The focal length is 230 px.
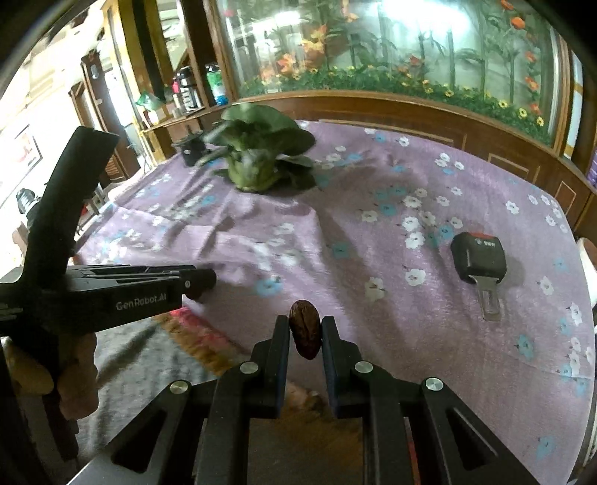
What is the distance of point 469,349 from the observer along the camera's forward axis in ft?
0.418

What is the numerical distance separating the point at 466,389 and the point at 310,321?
0.122 m

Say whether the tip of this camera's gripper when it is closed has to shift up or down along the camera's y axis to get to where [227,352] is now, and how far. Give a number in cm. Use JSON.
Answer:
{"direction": "down", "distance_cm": 2.4}

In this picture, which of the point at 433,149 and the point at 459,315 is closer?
the point at 459,315

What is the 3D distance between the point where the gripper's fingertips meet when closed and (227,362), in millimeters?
61

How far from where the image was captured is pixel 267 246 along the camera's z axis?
0.650 feet

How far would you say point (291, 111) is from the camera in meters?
1.014

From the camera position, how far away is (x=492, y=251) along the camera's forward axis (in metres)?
0.147

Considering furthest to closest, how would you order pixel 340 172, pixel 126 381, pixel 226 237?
pixel 340 172, pixel 226 237, pixel 126 381

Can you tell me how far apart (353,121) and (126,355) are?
3.805 ft

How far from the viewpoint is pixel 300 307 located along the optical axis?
0.118 metres

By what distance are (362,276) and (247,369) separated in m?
0.133

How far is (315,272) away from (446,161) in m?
0.312

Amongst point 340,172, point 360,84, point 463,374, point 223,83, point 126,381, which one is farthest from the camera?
point 223,83

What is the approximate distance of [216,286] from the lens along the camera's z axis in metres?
0.193

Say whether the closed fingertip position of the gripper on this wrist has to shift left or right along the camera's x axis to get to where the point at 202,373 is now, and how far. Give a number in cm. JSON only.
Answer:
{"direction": "left", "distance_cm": 7.2}

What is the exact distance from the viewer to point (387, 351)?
5.56 inches

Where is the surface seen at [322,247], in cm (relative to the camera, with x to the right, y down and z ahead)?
(1.7, -1.4, 18.7)

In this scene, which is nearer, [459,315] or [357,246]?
[459,315]

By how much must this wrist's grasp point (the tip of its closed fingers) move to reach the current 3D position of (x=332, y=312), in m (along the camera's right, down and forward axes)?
(0.020, -0.006, 0.021)

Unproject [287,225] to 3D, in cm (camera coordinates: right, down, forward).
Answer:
(-1.3, -4.0, 22.7)

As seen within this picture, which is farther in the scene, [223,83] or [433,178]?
[223,83]

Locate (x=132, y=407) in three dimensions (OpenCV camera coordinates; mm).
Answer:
(-139, 117, 124)

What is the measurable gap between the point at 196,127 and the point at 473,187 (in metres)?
1.517

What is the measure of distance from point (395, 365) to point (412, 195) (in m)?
0.200

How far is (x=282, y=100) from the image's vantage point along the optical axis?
97.7 centimetres

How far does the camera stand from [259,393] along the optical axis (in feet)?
0.224
